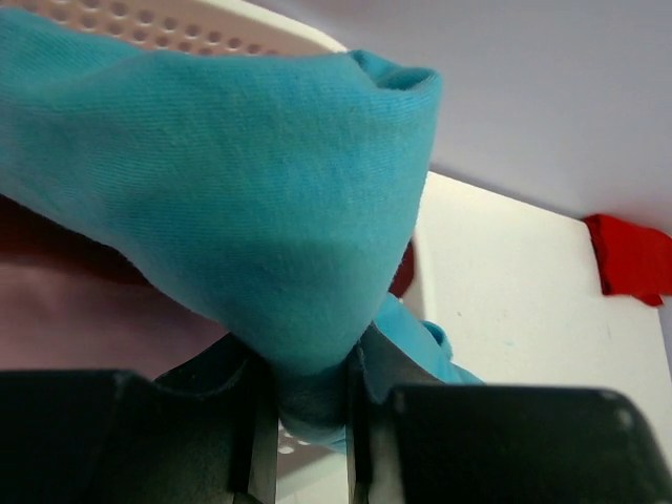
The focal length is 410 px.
The camera sees the point at (496, 488) at a depth of 2.9 centimetres.
The z-distance from the camera to the point at (224, 130) is 6.5 centimetres.
The distance from the camera to the point at (475, 206) comes out to 46.2 centimetres.
The camera is separated from the point at (195, 16) by 20.0 centimetres.
From the viewpoint of this photo, the point at (228, 232) is 7.1 centimetres away.
